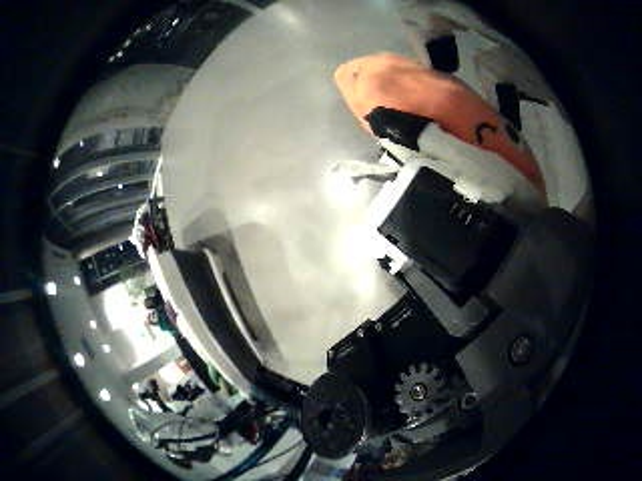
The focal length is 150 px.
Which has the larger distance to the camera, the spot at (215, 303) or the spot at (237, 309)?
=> spot at (237, 309)
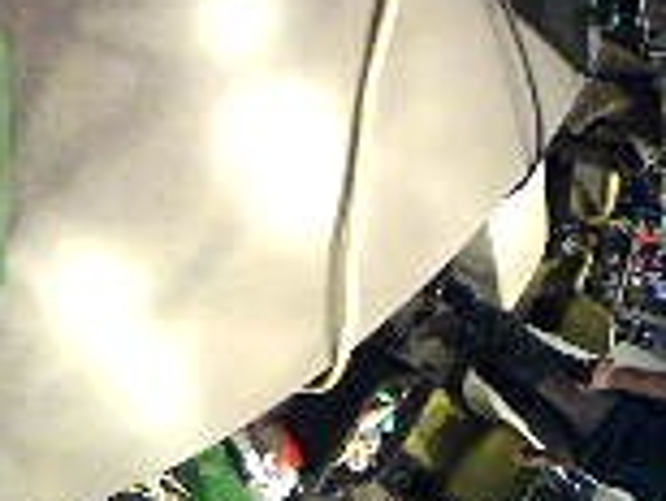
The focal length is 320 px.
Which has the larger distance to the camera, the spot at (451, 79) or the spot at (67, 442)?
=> spot at (451, 79)
